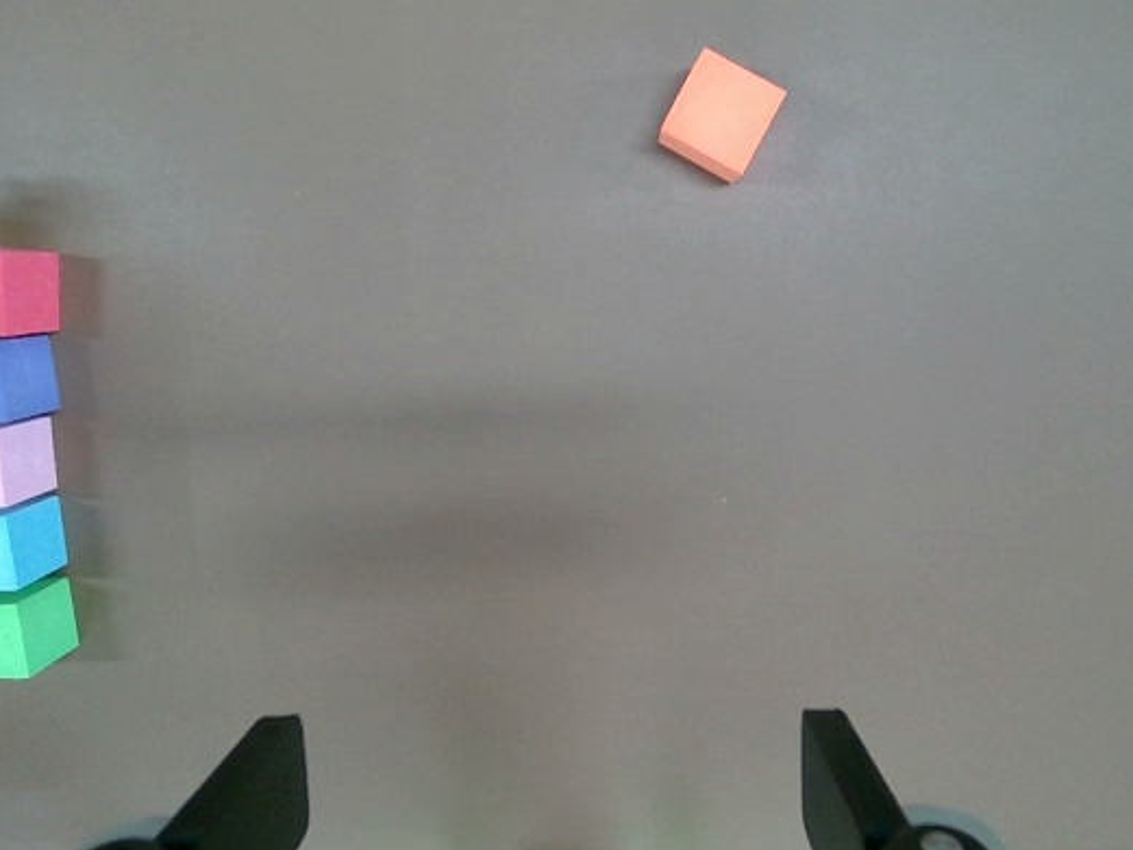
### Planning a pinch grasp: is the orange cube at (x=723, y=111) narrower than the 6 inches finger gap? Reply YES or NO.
YES

